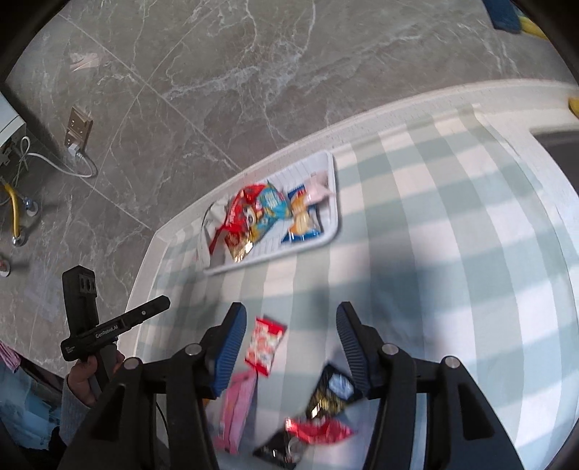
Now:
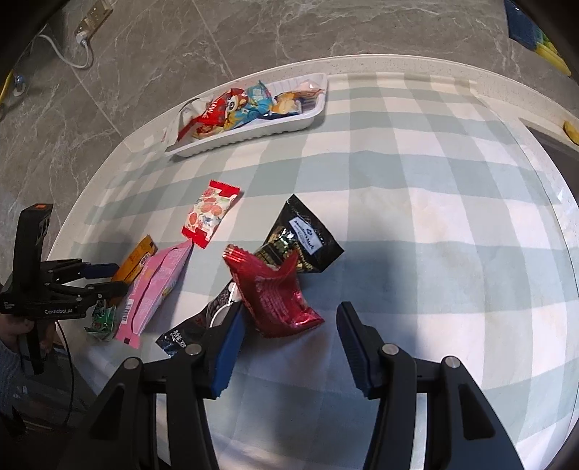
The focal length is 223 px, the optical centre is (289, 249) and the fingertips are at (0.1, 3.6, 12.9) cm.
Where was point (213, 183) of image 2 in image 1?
[259, 320]
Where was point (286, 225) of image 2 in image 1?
[325, 386]
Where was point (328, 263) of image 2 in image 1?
[357, 397]
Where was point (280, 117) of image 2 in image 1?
[300, 242]
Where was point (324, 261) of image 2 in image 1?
[354, 397]
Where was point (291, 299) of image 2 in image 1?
[335, 427]
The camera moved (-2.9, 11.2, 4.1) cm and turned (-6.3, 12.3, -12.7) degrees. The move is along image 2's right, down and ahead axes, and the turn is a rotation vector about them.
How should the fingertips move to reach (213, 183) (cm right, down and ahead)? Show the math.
In image 1: (259, 320)
Lens distortion: too large to triangulate
Depth ≈ 21.5 cm
Right of the camera ≈ -8.0 cm
Down from the camera ≈ -6.9 cm
Offset = (right, down, depth) - fingertips = (-8.0, -6.9, 21.5) - (0.1, 3.6, 12.9) = (-8.1, -10.5, 8.6) cm
Is that point where the fingertips would close? no
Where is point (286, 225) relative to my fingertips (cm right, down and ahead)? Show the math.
In image 1: (325, 386)
Lens distortion: too large to triangulate
Depth ≈ 13.5 cm
Right of the camera = (x - centre x) * depth / focal length = (286 - 289) * 13.5 / 223 = -0.2 cm
Down from the camera = (y - centre y) * depth / focal length = (225 - 249) * 13.5 / 223 = -1.5 cm
Offset = (right, down, depth) - fingertips = (-0.2, -1.5, 13.5) - (0.1, 3.6, 12.9) = (-0.3, -5.1, 0.6) cm
Is that point where the fingertips would close? no
